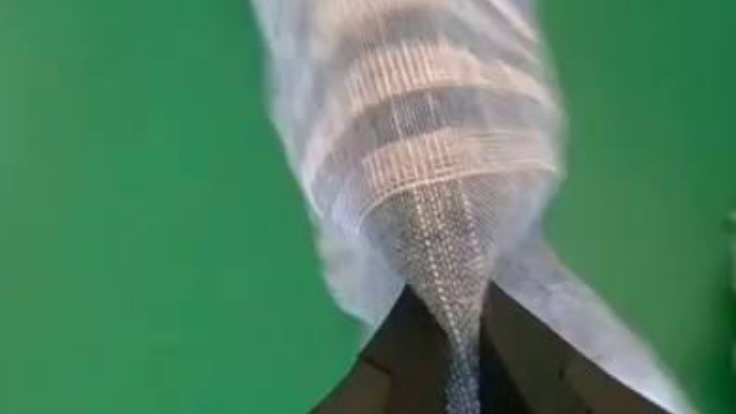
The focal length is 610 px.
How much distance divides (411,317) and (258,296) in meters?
0.238

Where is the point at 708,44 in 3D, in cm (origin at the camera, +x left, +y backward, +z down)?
(-19.6, -34.4, -9.4)

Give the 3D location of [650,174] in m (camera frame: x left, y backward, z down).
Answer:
(-0.153, -0.324, -0.018)

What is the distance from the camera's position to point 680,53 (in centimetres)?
34.3

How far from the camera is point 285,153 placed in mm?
339

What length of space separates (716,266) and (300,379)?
0.221 metres

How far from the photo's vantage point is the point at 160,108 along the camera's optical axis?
35.2cm

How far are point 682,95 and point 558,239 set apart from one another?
0.112 meters

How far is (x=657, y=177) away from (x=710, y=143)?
0.120 ft

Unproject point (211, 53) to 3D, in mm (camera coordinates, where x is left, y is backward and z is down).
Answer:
(90, -360, -89)

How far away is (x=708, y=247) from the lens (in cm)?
31.1

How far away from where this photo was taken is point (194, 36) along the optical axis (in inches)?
14.34

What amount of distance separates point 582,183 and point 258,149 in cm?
17.7

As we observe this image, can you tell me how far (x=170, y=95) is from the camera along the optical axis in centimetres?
35.4

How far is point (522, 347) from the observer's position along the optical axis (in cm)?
7.8

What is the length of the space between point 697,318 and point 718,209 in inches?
2.37

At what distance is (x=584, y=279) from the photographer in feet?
1.020

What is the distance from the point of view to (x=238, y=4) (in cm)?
36.8
